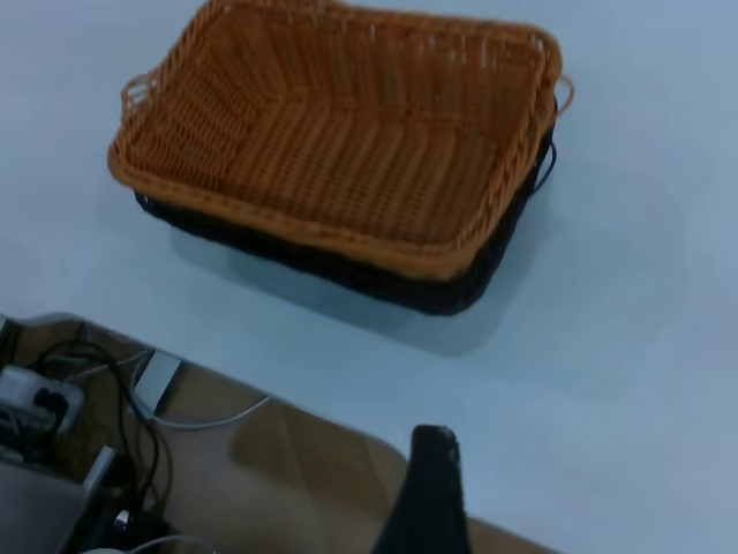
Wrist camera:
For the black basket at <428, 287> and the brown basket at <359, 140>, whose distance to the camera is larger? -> The brown basket.
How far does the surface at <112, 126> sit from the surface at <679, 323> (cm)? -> Approx. 55 cm.
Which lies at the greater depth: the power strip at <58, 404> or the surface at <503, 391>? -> The power strip at <58, 404>.
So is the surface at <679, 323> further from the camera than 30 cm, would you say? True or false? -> True.
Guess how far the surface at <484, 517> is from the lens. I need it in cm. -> Approx. 51 cm.
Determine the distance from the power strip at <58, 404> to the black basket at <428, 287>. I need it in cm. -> Approx. 113 cm.
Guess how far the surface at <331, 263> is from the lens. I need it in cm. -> Approx. 51 cm.
